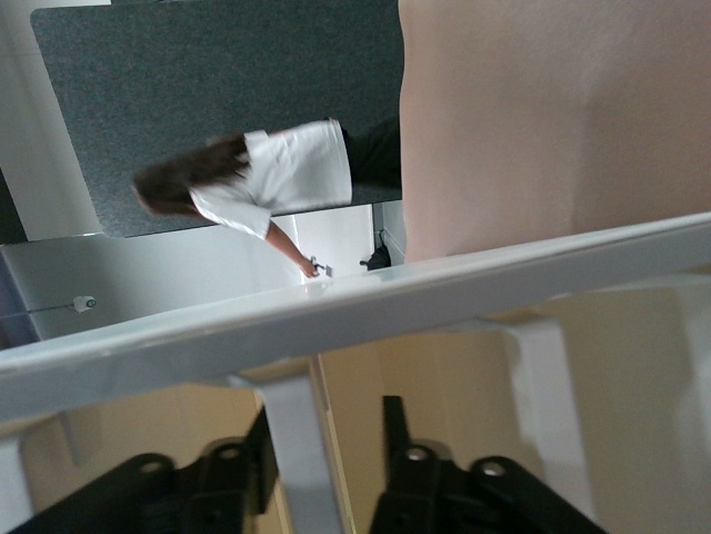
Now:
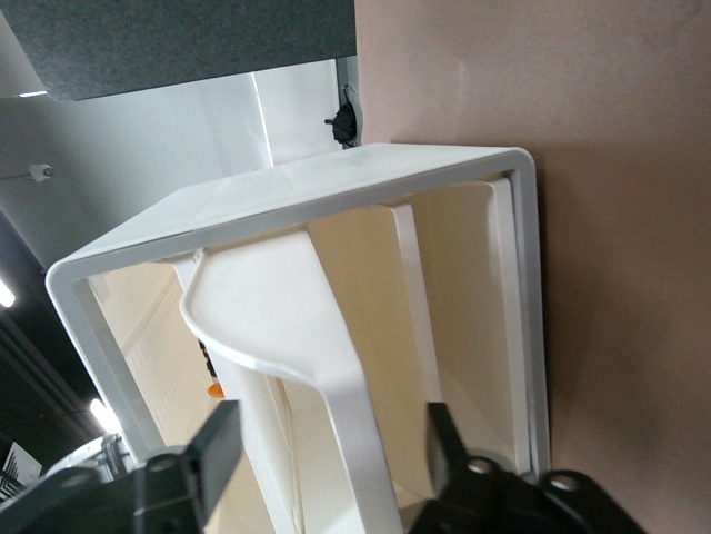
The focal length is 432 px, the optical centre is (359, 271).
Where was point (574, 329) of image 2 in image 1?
out of view
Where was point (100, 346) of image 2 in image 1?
out of view
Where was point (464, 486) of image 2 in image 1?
on the gripper
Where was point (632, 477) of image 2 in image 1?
out of view
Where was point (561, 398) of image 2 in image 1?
out of view
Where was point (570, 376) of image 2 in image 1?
out of view
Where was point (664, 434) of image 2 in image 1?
out of view
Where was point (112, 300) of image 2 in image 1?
out of view
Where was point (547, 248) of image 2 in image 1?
out of view
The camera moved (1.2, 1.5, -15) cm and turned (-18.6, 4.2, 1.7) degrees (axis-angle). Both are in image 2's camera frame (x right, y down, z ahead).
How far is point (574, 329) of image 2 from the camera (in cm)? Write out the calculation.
In image 1: out of view, so can't triangulate
Estimated depth ≈ 27.9 cm
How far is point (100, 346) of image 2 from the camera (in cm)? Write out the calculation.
In image 1: out of view, so can't triangulate
Estimated depth ≈ 25.2 cm
